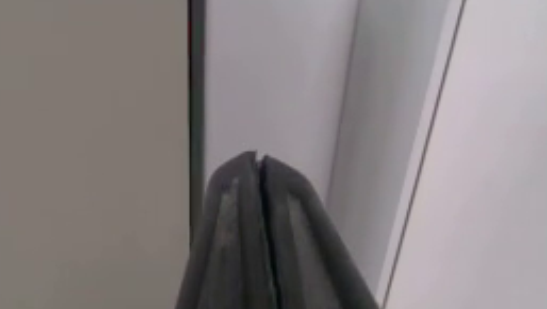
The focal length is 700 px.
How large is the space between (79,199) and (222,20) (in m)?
0.29

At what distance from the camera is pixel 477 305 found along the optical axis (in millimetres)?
674

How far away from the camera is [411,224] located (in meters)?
0.61

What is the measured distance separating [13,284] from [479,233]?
1.379 ft

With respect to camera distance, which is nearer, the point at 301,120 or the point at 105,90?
the point at 105,90

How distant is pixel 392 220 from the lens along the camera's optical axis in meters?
0.61

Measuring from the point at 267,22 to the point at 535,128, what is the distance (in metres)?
0.32

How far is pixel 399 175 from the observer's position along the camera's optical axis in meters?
0.59

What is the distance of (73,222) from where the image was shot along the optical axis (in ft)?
1.90

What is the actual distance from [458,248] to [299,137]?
291 millimetres

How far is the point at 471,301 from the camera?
66.9 cm

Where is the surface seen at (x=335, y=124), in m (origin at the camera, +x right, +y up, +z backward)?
(0.072, 0.034, -0.856)

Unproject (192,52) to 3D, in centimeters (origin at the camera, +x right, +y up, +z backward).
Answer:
(-5.8, 7.2, -50.1)

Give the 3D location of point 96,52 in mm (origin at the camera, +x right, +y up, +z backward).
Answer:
(-126, 72, -493)

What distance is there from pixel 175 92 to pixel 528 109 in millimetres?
263

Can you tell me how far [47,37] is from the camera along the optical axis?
0.48 metres

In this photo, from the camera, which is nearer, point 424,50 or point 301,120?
point 424,50

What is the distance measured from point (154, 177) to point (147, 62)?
10.3 cm

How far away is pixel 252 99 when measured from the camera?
826 mm

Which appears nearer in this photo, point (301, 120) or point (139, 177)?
point (139, 177)

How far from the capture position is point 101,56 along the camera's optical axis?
0.49 m
